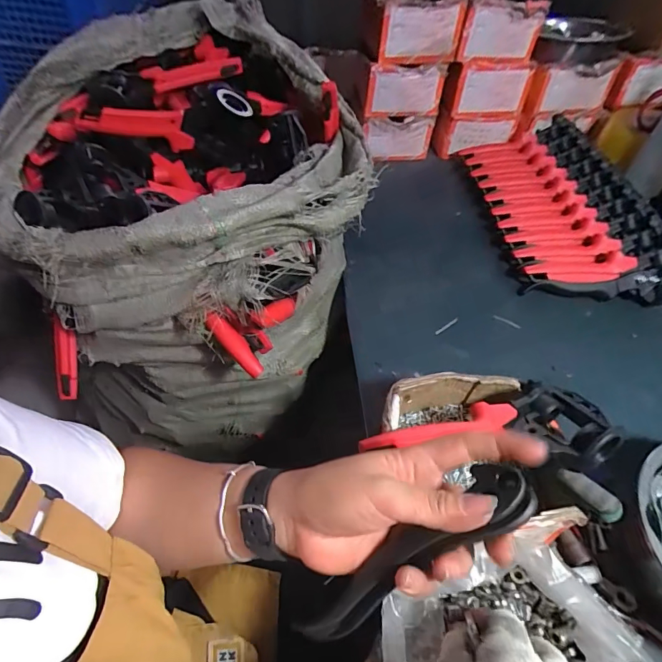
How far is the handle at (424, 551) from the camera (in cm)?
24.6
